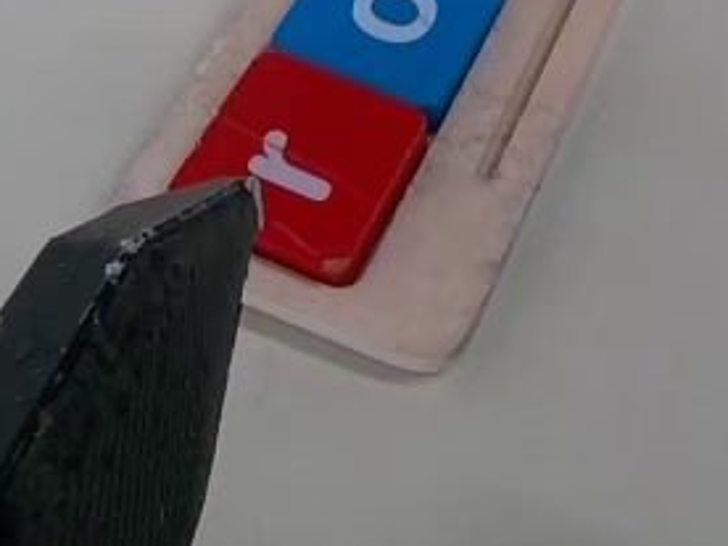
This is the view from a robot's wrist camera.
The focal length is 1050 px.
Which of the point at (230, 212) and the wooden tray at (473, 273) is the camera farther from?
=> The wooden tray at (473, 273)
Which has the lower depth value, the point at (183, 365) or the point at (576, 48)?
=> The point at (183, 365)
What distance separates the point at (462, 323) from the camera?
=> 14.9 centimeters
